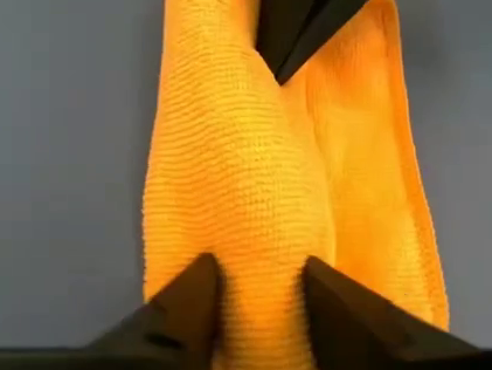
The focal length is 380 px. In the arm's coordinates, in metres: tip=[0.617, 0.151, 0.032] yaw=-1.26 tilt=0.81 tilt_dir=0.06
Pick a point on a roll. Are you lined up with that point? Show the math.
Roll: at (258, 287)
Spot straight below the gripper: (253, 271)
Offset right in the picture ~ -0.004 m
Offset up in the picture ~ -0.008 m
Picture right, in the arm's axes = (cos(yaw), sin(yaw)) = (cos(-1.26), sin(-1.26)) = (0.306, -0.952)
Picture up, in the arm's axes = (-sin(yaw), cos(yaw)) = (0.952, 0.306)
Move = offset right * picture right + offset up * picture up = -0.004 * (0.306, -0.952) + (-0.008) * (0.952, 0.306) = (-0.009, 0.001) m
Target = tip + move = (0.617, 0.151) + (-0.009, 0.001) = (0.608, 0.152) m
Distance to move = sqrt((-0.009)**2 + 0.001**2) = 0.009 m
Lined up (within 0.02 m)? 0.009 < 0.02, so yes
